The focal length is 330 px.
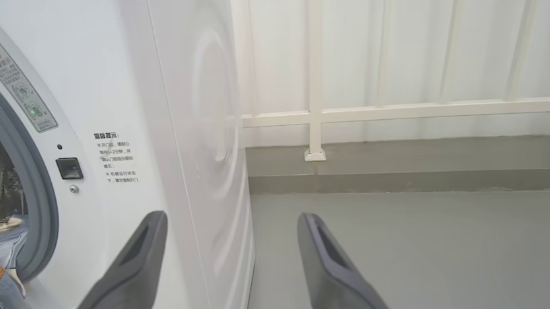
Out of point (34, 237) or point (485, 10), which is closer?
point (34, 237)

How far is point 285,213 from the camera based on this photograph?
1049mm

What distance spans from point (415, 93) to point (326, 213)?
1.630 ft

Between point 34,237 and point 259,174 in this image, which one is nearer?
point 34,237

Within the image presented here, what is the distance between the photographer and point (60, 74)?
0.783 ft

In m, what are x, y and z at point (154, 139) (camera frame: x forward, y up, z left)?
(0.262, 0.013, 0.097)

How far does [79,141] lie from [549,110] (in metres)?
1.339

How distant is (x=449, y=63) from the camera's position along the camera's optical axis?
1132mm

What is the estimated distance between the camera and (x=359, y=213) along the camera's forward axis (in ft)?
3.334

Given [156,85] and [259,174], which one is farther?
[259,174]

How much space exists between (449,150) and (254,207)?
0.684 meters

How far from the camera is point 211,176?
43.1cm

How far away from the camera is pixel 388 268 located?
2.579 ft

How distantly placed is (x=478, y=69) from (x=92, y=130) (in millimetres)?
1199

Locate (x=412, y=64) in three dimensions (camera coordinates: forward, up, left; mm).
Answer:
(1148, 277, -424)

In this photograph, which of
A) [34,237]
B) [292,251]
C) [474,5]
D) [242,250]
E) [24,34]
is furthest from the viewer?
[474,5]

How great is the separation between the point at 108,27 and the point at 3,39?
0.356 feet

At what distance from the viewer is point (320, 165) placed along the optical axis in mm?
1194

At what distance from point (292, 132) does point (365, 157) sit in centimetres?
27.4

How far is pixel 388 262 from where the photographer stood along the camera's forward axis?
804 mm

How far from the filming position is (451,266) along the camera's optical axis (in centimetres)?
77.8

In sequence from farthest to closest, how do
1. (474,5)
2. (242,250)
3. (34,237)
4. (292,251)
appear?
(474,5)
(292,251)
(242,250)
(34,237)

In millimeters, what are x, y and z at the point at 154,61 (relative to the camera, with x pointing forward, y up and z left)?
(270, 76, 98)
